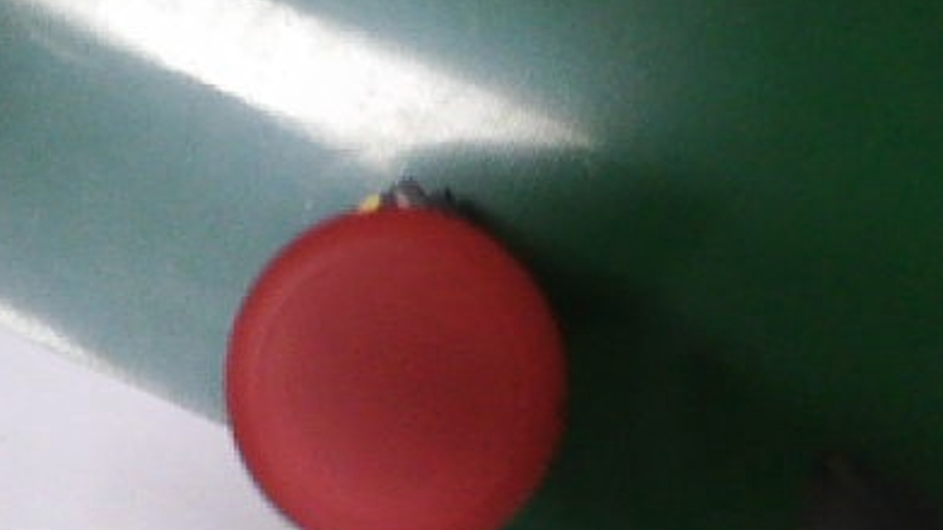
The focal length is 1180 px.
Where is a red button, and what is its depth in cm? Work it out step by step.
Location: (394, 355)
Endpoints: (227, 384), (565, 384)
Apparent size = 565 - 227 = 338 px
True size ≈ 3.7 cm
Depth = focal length · true size / apparent size = 1180 · 3.7 / 338 = 12.9 cm
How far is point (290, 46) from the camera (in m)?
0.20
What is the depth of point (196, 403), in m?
0.21
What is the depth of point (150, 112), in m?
0.21
